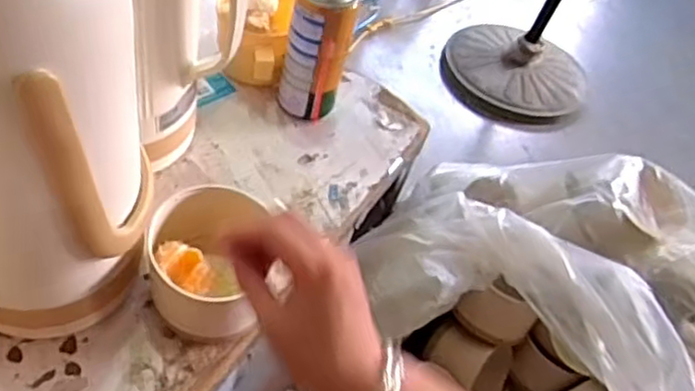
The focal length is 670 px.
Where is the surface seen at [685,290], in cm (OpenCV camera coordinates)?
(35.4, 9.6, 80.6)

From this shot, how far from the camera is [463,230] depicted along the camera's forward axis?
0.785 meters

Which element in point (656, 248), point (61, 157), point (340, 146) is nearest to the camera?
point (61, 157)

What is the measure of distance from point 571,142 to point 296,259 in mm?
1707

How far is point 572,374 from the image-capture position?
0.904m

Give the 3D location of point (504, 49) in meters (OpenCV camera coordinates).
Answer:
(0.457, -0.441, 2.060)

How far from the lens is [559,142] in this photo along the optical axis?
1.949 meters

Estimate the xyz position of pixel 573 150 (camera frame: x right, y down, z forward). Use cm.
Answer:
(60.6, -13.2, 196.3)

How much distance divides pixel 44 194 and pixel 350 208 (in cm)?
34.8

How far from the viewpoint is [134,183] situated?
19.40 inches

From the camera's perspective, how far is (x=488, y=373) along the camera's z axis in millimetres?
1000

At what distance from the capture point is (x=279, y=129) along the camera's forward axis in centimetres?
73.5

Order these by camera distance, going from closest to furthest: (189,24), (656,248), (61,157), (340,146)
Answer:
(61,157) < (189,24) < (340,146) < (656,248)

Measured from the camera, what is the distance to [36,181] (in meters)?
0.381

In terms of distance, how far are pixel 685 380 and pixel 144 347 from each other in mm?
492

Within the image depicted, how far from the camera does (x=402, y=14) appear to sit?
2.387 metres

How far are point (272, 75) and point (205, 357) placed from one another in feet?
1.042

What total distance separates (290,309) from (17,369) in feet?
0.852

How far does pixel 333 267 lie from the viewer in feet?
1.296

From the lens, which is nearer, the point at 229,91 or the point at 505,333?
the point at 229,91

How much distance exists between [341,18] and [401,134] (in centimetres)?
17.9

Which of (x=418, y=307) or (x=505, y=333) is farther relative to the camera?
(x=505, y=333)
